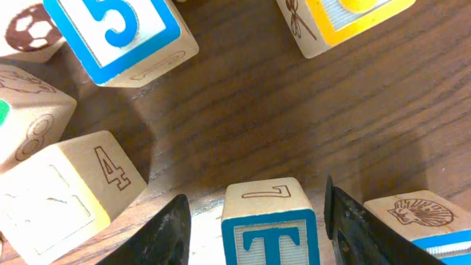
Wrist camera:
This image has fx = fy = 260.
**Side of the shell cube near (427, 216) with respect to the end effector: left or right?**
Right

